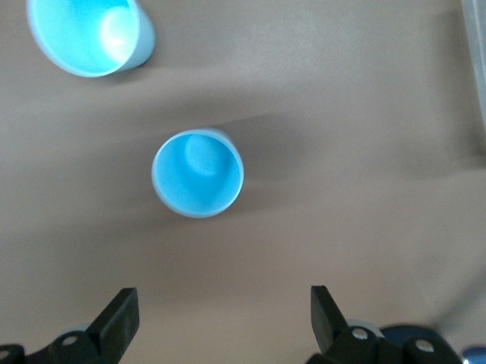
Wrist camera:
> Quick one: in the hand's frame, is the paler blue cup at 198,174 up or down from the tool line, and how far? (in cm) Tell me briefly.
Go 5.0 centimeters up.
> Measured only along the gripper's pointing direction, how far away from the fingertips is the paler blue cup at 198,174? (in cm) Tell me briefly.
Close to 18.2 centimeters.
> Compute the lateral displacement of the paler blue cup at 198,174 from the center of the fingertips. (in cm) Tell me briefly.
4.1 centimeters to the left.
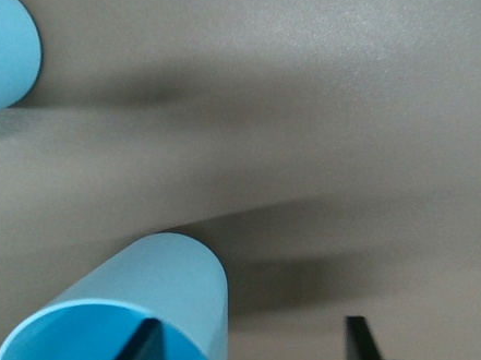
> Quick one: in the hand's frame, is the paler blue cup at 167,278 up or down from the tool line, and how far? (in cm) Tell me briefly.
Go 2.2 centimeters up.
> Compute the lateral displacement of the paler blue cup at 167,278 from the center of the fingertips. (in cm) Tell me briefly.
3.3 centimeters to the left.
